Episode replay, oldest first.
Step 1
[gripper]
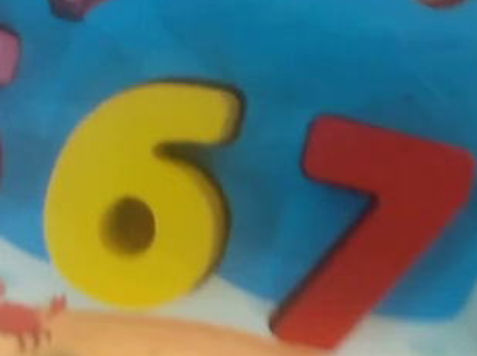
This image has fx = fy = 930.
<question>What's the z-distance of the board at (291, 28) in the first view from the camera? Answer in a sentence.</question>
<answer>The camera is 152 mm from the board at (291, 28) in the first view.</answer>
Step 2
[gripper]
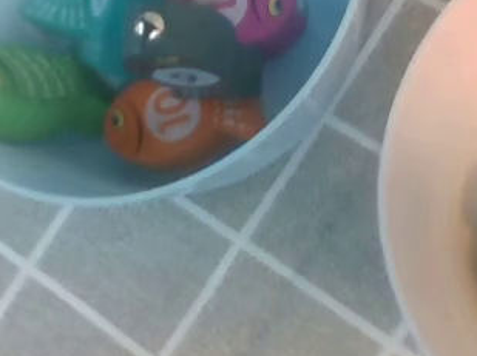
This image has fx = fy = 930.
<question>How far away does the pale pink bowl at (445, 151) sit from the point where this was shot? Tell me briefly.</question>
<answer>Approximately 200 mm.</answer>
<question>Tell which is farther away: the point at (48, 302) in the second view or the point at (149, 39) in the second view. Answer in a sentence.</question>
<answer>It would be the point at (48, 302) in the second view.</answer>
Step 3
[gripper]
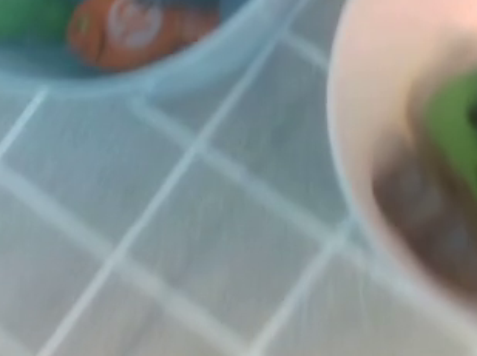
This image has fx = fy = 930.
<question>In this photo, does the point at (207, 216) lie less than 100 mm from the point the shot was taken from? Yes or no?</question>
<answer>No.</answer>
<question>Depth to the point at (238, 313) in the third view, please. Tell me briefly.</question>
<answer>Roughly 243 mm.</answer>
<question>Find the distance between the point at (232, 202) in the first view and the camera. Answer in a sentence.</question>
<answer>The point at (232, 202) in the first view sits about 156 mm away.</answer>
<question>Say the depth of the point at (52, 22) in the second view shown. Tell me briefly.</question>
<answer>253 mm.</answer>
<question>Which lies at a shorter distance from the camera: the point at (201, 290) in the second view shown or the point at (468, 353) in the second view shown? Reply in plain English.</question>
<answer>The point at (468, 353) in the second view shown, I think.</answer>
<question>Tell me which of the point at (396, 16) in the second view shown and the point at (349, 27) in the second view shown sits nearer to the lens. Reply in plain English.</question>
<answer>The point at (349, 27) in the second view shown, it seems.</answer>
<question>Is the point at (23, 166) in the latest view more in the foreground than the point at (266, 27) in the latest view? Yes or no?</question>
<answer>No.</answer>
